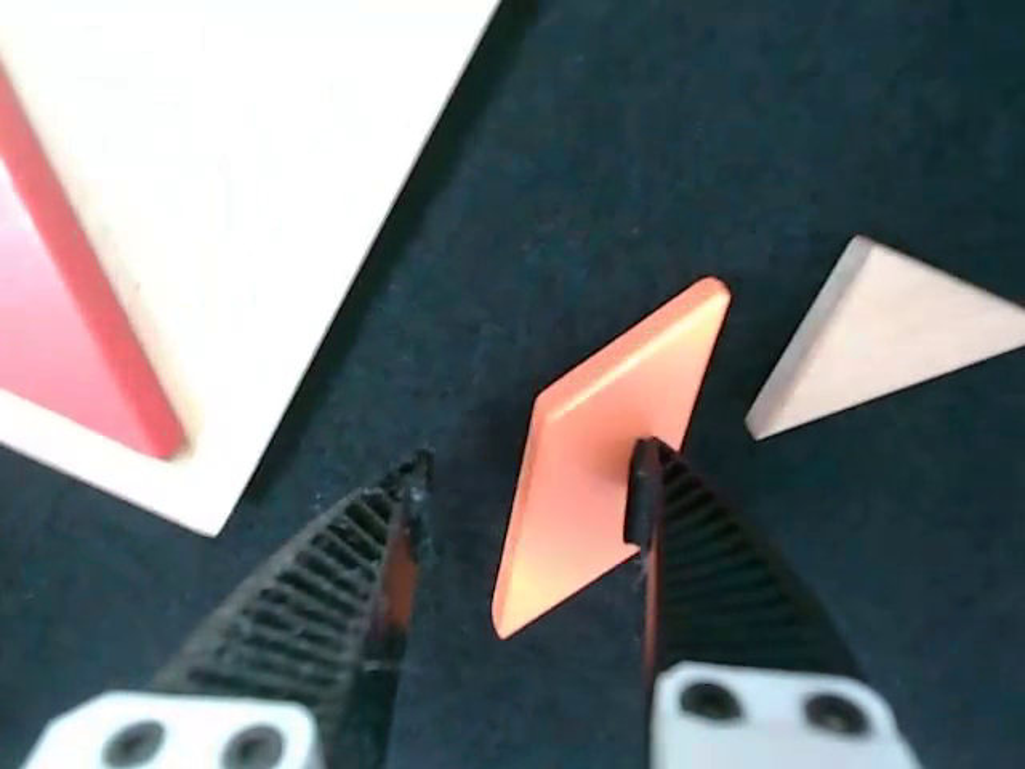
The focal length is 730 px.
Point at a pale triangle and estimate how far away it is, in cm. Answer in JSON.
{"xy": [889, 337], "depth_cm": 11.6}
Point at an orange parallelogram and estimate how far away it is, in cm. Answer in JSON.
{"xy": [609, 457], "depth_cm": 12.9}
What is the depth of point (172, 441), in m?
0.128
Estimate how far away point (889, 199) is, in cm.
11.2
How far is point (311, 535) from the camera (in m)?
0.104
